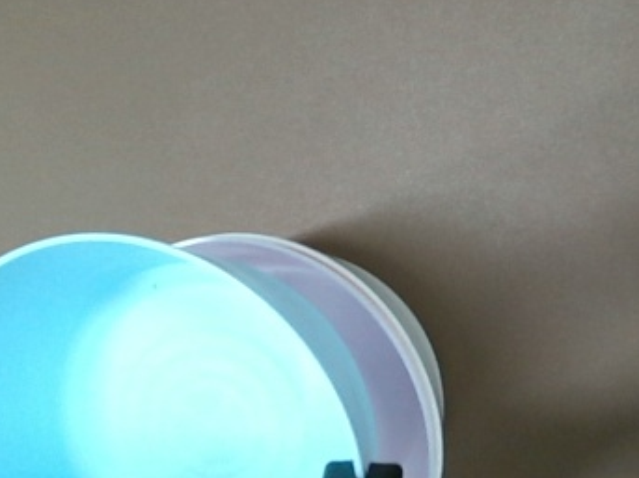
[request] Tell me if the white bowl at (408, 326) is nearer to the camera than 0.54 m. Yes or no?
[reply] yes
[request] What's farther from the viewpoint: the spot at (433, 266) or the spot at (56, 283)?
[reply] the spot at (433, 266)
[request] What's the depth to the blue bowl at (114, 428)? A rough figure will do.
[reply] approx. 0.20 m
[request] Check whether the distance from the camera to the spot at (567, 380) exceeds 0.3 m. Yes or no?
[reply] no
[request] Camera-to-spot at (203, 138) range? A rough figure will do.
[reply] approx. 0.28 m
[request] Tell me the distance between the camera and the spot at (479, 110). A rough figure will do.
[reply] approx. 0.23 m
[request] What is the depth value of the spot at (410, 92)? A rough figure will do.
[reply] approx. 0.24 m
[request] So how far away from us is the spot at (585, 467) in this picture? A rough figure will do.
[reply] approx. 0.22 m
